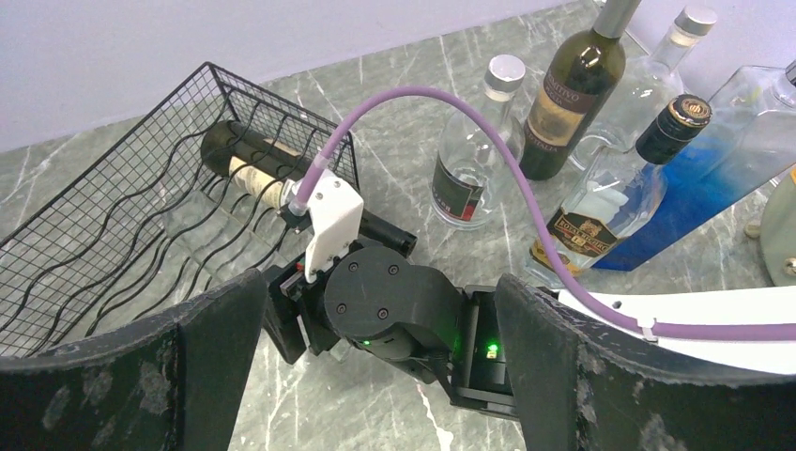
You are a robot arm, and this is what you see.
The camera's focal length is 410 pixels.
If the gripper had to move its fingertip point to the labelled bottle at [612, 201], what x, y, z displacement in inches along the camera axes (x right, y down, z forward) would that be? Answer: (7.4, -1.6, 7.6)
How far is the label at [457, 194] from the fingertips along the camera's axes (x right, y down, z forward)? Express x, y, z in inches as the signed offset from the fingertips to it. Answer: (3.0, -2.2, 12.6)
